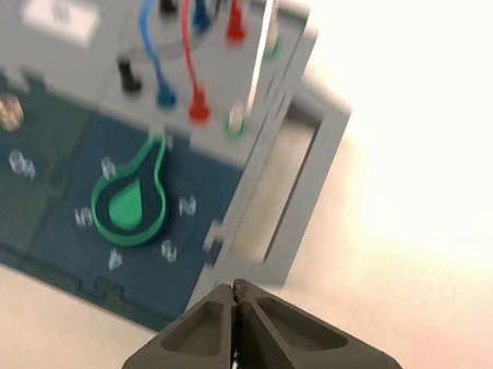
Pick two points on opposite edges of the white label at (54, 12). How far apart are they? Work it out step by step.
Actual size ≈ 5.0 cm
Edge pixels: (26, 1), (95, 28)
Apparent size = √((95 − 26)² + (28 − 1)²) = 74 px
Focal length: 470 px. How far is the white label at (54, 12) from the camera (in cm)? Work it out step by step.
Depth = focal length × actual size / apparent size = 470 × 5.0 / 74 = 31.8 cm
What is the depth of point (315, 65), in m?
0.381
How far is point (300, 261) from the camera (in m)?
0.357
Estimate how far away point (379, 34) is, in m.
0.384
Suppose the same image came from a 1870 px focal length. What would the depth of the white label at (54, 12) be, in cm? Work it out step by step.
Depth = focal length × actual size / apparent size = 1870 × 5.0 / 74 = 126.4 cm
